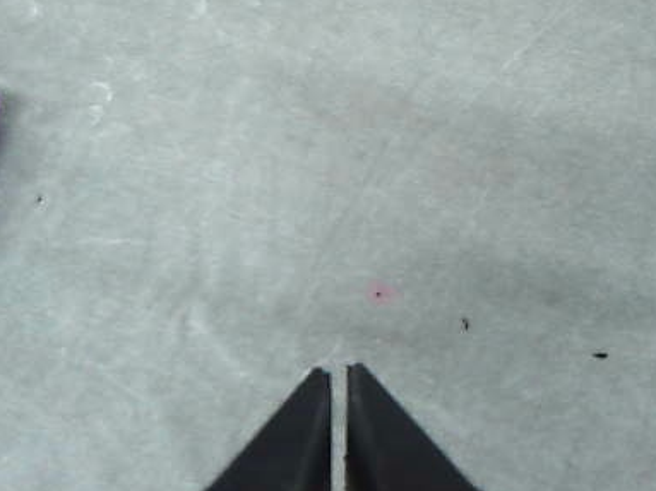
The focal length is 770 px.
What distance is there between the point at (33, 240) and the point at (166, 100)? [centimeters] 8.6 cm
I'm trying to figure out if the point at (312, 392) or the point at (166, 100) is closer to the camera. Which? The point at (312, 392)
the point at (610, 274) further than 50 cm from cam No
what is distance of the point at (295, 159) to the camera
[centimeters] 34.3 cm
